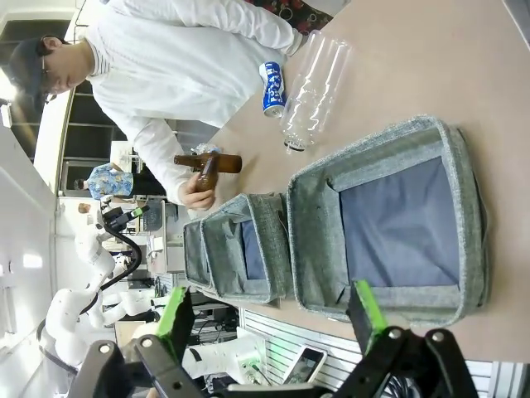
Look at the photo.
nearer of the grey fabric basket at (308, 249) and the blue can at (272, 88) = grey fabric basket
